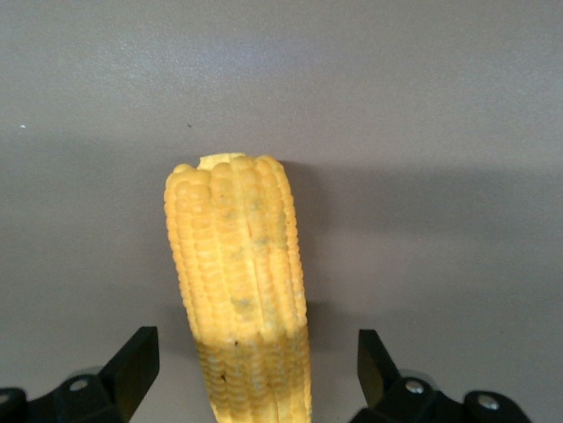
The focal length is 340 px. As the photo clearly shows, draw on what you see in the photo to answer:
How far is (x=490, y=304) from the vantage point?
165mm

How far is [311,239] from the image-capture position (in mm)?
164

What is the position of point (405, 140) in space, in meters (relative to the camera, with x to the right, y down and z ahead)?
(0.054, -0.032, 0.150)

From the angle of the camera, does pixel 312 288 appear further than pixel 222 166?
Yes

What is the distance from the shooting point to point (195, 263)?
0.12 m

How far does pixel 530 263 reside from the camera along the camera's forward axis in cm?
15.9

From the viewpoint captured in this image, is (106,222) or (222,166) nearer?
(222,166)

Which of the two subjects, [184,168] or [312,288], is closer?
[184,168]

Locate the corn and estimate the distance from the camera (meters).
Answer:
(237,282), 0.121 meters

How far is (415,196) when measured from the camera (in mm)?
156

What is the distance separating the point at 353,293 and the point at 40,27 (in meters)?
0.19

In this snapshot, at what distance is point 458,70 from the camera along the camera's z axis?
14.2 cm

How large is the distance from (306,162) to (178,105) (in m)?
0.06

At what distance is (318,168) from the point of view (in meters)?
0.16

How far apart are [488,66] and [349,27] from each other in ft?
0.20

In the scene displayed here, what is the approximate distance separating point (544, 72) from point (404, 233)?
8.7cm

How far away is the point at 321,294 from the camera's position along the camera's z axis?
17.0 centimetres

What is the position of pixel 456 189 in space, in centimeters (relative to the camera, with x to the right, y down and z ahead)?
(7.9, -1.0, 15.4)
